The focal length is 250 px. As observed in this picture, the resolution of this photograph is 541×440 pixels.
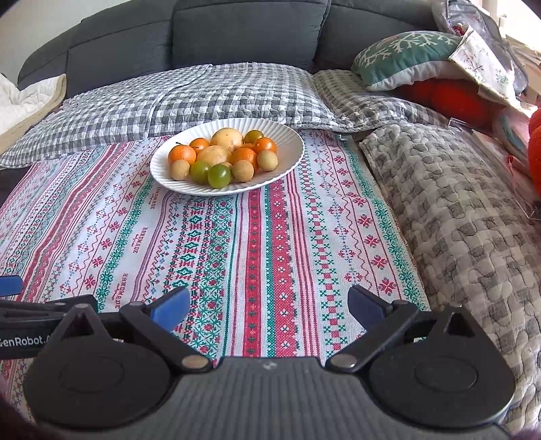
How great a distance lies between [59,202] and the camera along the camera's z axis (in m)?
0.321

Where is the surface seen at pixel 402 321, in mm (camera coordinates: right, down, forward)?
(45, 30, 72)

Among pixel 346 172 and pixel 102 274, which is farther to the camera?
pixel 346 172

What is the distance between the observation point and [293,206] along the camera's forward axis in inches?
11.18

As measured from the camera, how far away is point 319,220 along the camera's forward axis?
0.273m

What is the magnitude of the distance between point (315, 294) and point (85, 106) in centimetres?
72.5

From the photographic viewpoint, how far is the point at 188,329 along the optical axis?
0.193 m

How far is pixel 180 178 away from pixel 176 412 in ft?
0.929

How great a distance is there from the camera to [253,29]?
675 millimetres

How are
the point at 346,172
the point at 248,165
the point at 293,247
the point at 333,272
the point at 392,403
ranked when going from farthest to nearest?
the point at 346,172 → the point at 248,165 → the point at 293,247 → the point at 333,272 → the point at 392,403

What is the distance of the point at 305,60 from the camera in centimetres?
74.0

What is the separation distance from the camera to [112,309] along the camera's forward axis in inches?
8.11

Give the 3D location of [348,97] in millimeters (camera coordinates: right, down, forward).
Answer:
(178, -294, 483)

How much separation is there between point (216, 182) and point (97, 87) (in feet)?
3.344

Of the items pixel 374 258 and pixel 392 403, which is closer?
pixel 392 403

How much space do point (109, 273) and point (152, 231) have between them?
0.247ft

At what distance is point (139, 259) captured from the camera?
24.8cm

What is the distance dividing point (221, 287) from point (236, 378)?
0.174 meters

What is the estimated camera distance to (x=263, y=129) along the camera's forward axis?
38.2 cm

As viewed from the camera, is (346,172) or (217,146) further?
(346,172)

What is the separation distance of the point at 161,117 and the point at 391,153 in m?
0.423

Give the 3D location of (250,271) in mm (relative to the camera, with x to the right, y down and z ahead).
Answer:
(-17, 39, 232)

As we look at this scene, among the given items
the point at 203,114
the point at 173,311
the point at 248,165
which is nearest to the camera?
the point at 173,311
